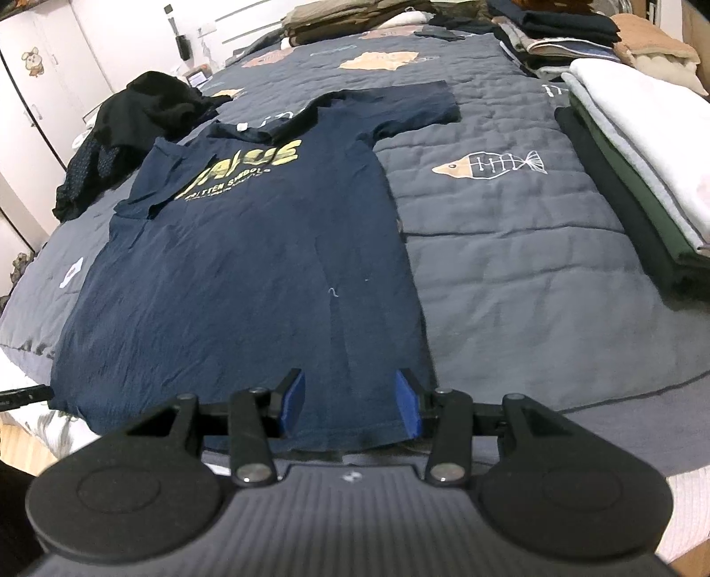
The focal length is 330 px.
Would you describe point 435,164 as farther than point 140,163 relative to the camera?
No

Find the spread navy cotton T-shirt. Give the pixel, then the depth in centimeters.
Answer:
(248, 266), 32.5 centimeters

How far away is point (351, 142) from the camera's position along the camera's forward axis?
0.43 m

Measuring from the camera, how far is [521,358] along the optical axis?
212 millimetres

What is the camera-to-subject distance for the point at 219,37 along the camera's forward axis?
56.49 inches

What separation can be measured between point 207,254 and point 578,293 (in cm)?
37.6

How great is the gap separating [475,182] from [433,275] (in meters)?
0.14

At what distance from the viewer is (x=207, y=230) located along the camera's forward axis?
1.267 ft

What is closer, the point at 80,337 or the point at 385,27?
the point at 80,337

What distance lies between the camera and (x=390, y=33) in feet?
3.29

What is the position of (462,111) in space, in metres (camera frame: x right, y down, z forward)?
(0.179, -0.299, 0.446)

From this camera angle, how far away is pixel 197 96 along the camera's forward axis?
0.75 m

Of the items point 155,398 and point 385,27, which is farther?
point 385,27

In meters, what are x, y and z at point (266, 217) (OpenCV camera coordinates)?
(-0.097, -0.094, 0.368)

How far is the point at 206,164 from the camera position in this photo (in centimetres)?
51.6

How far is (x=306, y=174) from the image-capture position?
41.0cm

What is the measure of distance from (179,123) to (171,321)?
2.112 ft

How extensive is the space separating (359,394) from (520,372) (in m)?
0.12
